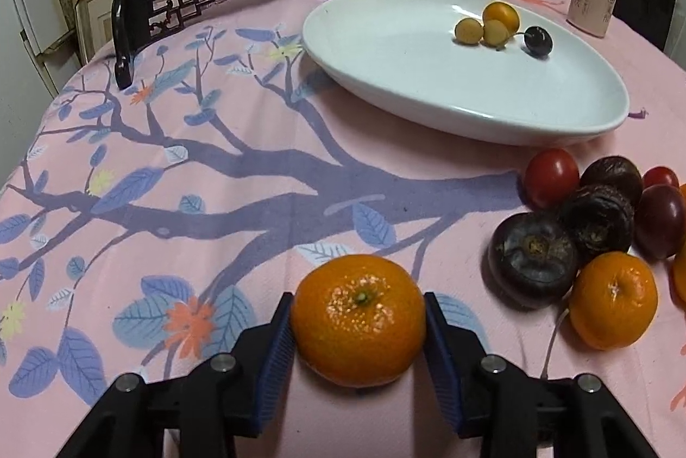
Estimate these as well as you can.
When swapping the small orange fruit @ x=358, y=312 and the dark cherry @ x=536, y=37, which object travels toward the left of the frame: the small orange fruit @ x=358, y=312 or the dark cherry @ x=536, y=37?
the dark cherry
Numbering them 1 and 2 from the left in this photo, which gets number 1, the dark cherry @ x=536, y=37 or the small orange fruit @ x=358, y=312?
the small orange fruit
